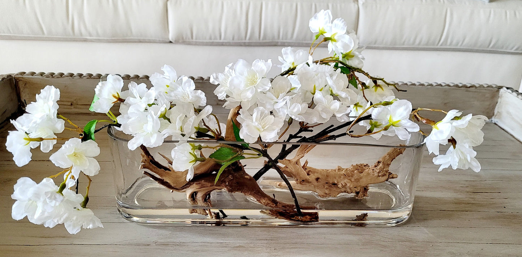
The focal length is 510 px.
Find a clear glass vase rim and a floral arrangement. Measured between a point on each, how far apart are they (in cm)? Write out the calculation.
Clear glass vase rim: at (282, 142), depth ≈ 62.2 cm
Floral arrangement: at (243, 123), depth ≈ 57.6 cm
Offset across the image ≈ 5.1 cm
Depth offset = 62.2 - 57.6 = 4.6 cm
Total distance = sqrt(offset across the image^2 + depth offset^2) = sqrt(5.1^2 + 4.6^2) = 6.9 cm
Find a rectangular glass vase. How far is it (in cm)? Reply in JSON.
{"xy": [249, 209], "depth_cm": 68.5}
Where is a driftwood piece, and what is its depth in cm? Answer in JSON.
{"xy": [225, 181], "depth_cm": 66.5}
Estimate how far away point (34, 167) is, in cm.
80.6
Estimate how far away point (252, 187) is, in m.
0.678
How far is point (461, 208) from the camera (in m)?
0.745
